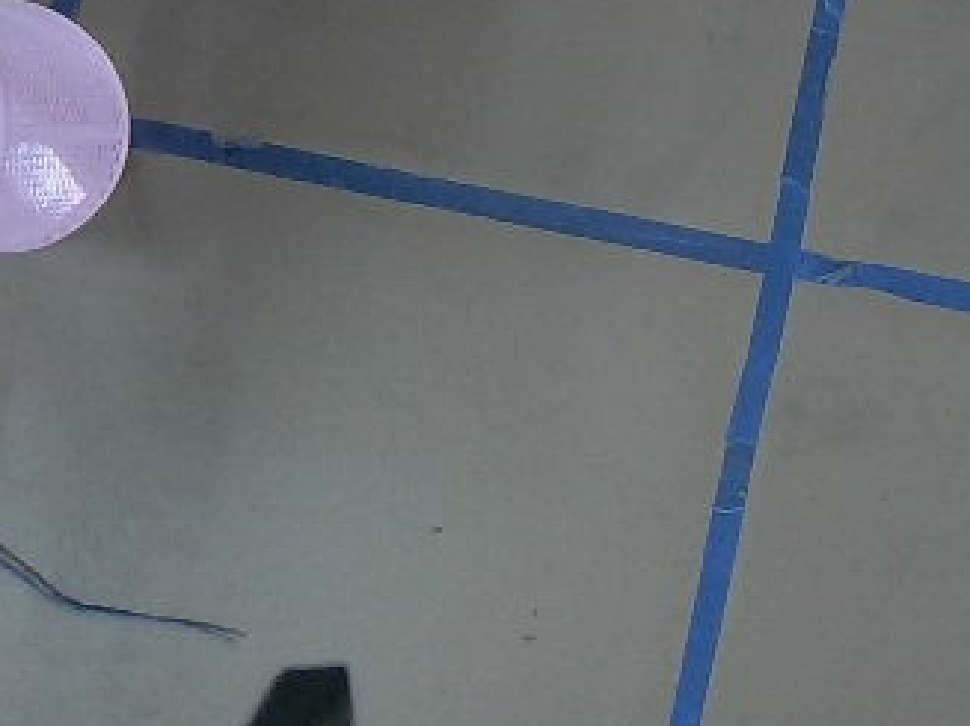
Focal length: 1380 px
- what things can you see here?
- there's a round pink object, strips of blue tape, a thin dark strand and a dark angular shape at the bottom edge.
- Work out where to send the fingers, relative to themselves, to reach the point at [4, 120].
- Left: 18.1 cm, up: 5.7 cm, forward: 19.6 cm.
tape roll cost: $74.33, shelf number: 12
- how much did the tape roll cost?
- the tape roll cost $74.33.
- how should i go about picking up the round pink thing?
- grip it gently by its rim and lift it slowly, since it may be slick or have something in it.
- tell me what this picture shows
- it's a view of a plain greyish surface with crossing lines of blue tape, a shiny pink round thing partly in view on the left, and a couple of dark bits near the bottom.
